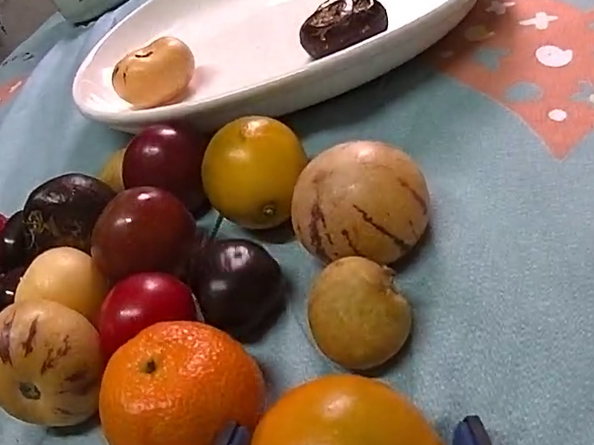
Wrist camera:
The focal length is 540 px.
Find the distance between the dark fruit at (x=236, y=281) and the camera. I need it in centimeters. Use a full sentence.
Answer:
The dark fruit at (x=236, y=281) appears at a camera distance of 15.4 centimeters.
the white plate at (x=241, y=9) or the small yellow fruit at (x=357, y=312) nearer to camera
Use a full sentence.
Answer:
Between the white plate at (x=241, y=9) and the small yellow fruit at (x=357, y=312), the one more in the foreground is the small yellow fruit.
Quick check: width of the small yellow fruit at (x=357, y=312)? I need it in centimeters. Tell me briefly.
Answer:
The small yellow fruit at (x=357, y=312) is roughly 2.5 centimeters across.
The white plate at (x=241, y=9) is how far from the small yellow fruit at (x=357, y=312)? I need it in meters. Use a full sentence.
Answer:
The 3D distance between the small yellow fruit at (x=357, y=312) and the white plate at (x=241, y=9) comes to 0.303 meters.
